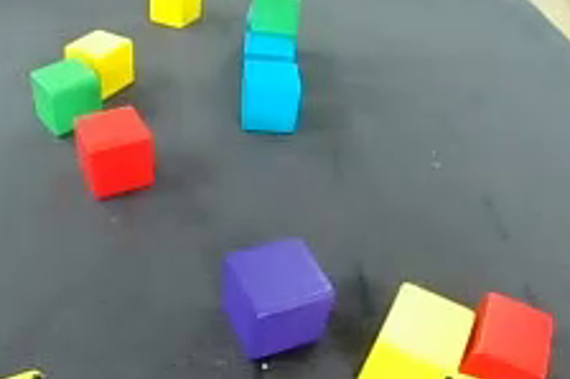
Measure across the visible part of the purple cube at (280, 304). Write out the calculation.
Physical span ≈ 4.0 cm
Edge pixels: (262, 245), (295, 349)
Apparent span = √((295 - 262)² + (349 - 245)²) = 109 px
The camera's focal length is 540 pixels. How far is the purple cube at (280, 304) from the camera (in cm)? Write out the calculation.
Depth = focal length × physical span / apparent span = 540 × 4.0 / 109 = 19.8 cm
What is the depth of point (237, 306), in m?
0.190
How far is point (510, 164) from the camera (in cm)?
30.4
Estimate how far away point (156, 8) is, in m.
0.399
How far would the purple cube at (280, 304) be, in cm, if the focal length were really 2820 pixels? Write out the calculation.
Depth = focal length × physical span / apparent span = 2820 × 4.0 / 109 = 103.5 cm
